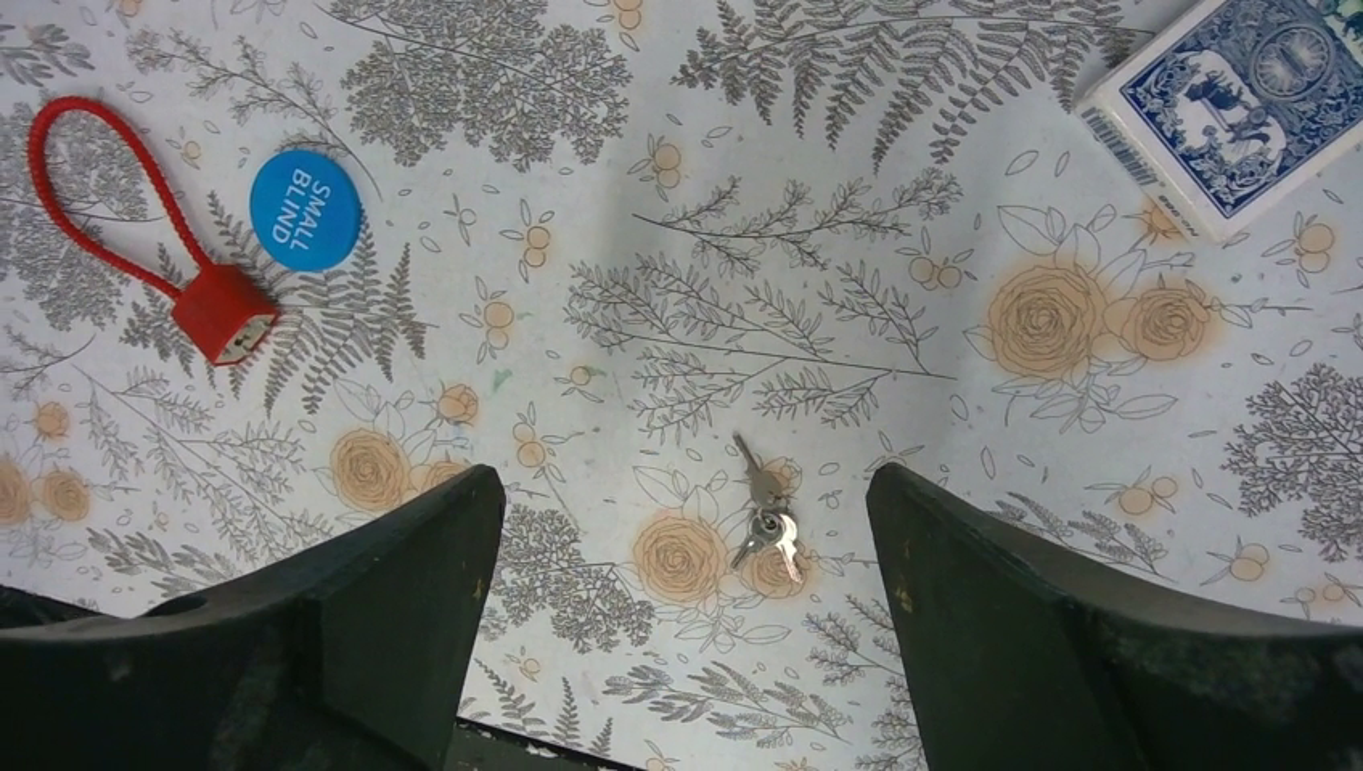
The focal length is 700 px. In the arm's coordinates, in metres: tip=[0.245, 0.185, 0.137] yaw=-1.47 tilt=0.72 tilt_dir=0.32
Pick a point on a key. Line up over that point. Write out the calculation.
Key: pixel (764, 526)
Spot straight below the gripper: (749, 382)
Gap right in the image ≈ 0.006 m
Gap up in the image ≈ -0.059 m
Image right, in the arm's axes = (cos(yaw), sin(yaw)) = (cos(-1.47), sin(-1.47)) = (0.101, -0.995)
Image up, in the arm's axes = (-sin(yaw), cos(yaw)) = (0.995, 0.101)
Move = gap right * image right + gap up * image up = 0.006 * (0.101, -0.995) + (-0.059) * (0.995, 0.101) = (-0.058, -0.012) m
Goal = tip + move = (0.245, 0.185) + (-0.058, -0.012) = (0.187, 0.173) m
Distance to move = sqrt((-0.058)^2 + (-0.012)^2) = 0.059 m
Lined up before moving (within 0.02 m)? 0.059 >= 0.02, so no
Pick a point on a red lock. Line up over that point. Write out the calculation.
Red lock: pixel (224, 312)
Spot straight below the gripper: (749, 382)
Gap right in the image ≈ -0.220 m
Gap up in the image ≈ 0.028 m
Image right, in the arm's axes = (cos(yaw), sin(yaw)) = (cos(-1.47), sin(-1.47)) = (0.101, -0.995)
Image up, in the arm's axes = (-sin(yaw), cos(yaw)) = (0.995, 0.101)
Move = gap right * image right + gap up * image up = -0.220 * (0.101, -0.995) + 0.028 * (0.995, 0.101) = (0.006, 0.222) m
Goal = tip + move = (0.245, 0.185) + (0.006, 0.222) = (0.251, 0.407) m
Distance to move = sqrt(0.006^2 + 0.222^2) = 0.222 m
Lined up before moving (within 0.02 m)? 0.222 >= 0.02, so no
